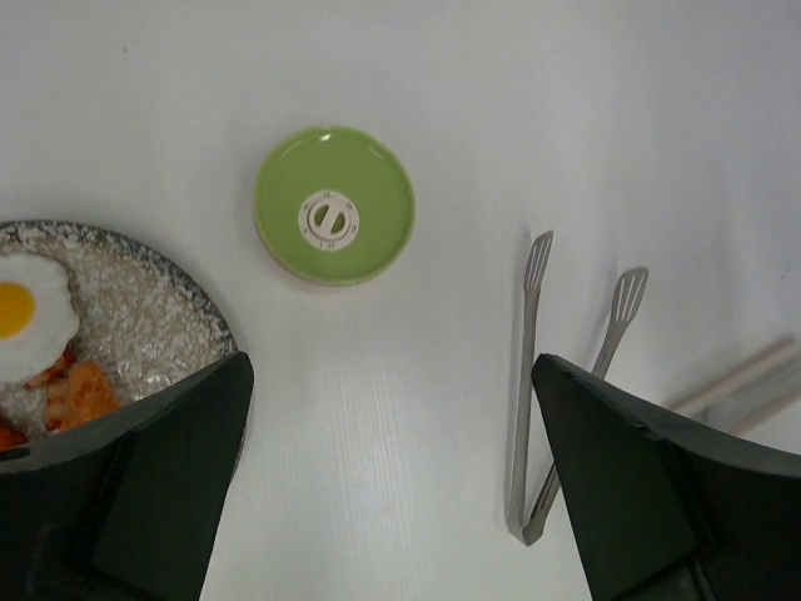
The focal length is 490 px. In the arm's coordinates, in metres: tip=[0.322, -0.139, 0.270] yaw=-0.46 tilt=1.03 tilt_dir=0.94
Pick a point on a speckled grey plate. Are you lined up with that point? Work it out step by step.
Speckled grey plate: at (150, 313)
Going straight down, the gripper lands at: (313, 370)
Error right in the image ≈ -0.122 m
Error up in the image ≈ 0.041 m
Image right, in the arm's axes = (cos(yaw), sin(yaw)) = (cos(-0.46), sin(-0.46)) = (0.896, -0.444)
Image up, in the arm's axes = (-sin(yaw), cos(yaw)) = (0.444, 0.896)
Move = error right × image right + error up × image up = -0.122 × (0.896, -0.444) + 0.041 × (0.444, 0.896) = (-0.091, 0.091) m
Target = tip + move = (0.322, -0.139) + (-0.091, 0.091) = (0.231, -0.048) m
Distance to move = √((-0.091)² + 0.091²) = 0.129 m
Lined up (within 0.02 m)? 0.129 ≥ 0.02, so no
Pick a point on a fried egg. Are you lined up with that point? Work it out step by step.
Fried egg: at (25, 313)
Going straight down, the gripper lands at: (313, 370)
Error right in the image ≈ -0.194 m
Error up in the image ≈ 0.036 m
Image right, in the arm's axes = (cos(yaw), sin(yaw)) = (cos(-0.46), sin(-0.46)) = (0.896, -0.444)
Image up, in the arm's axes = (-sin(yaw), cos(yaw)) = (0.444, 0.896)
Move = error right × image right + error up × image up = -0.194 × (0.896, -0.444) + 0.036 × (0.444, 0.896) = (-0.158, 0.118) m
Target = tip + move = (0.322, -0.139) + (-0.158, 0.118) = (0.164, -0.021) m
Distance to move = √((-0.158)² + 0.118²) = 0.197 m
Lined up (within 0.02 m)? 0.197 ≥ 0.02, so no
